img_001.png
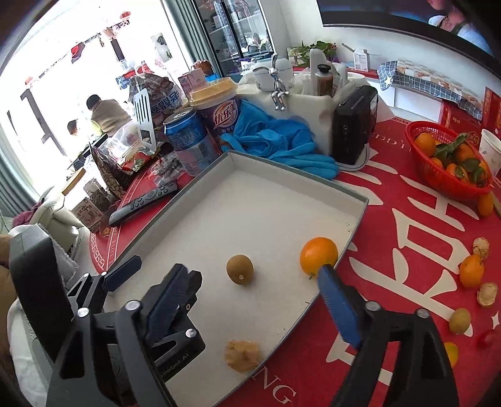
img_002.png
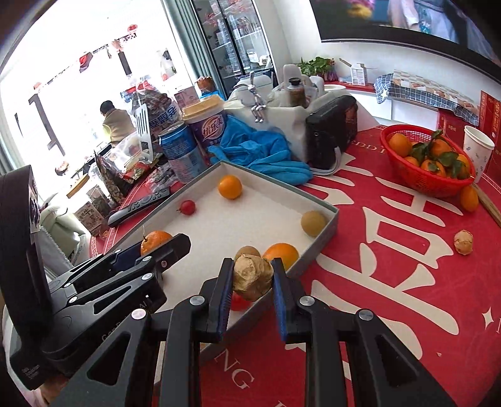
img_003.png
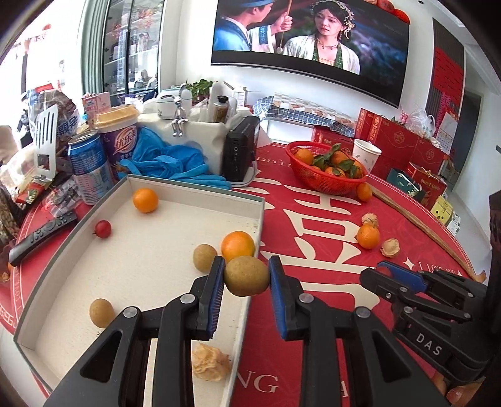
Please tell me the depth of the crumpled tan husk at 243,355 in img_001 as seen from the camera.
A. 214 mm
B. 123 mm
B.
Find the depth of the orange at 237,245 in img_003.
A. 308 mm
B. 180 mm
B.
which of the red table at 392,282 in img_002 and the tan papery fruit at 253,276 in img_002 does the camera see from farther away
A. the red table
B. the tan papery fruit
A.
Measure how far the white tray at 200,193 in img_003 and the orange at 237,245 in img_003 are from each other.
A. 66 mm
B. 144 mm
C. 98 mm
C.
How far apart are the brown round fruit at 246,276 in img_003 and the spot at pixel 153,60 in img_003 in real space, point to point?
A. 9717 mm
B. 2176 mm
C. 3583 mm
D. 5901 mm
B.
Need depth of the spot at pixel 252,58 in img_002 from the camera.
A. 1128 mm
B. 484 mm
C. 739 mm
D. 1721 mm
D.
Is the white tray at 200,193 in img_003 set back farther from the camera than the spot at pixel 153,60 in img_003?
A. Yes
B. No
B.
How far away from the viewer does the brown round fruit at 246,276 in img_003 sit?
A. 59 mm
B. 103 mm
B.
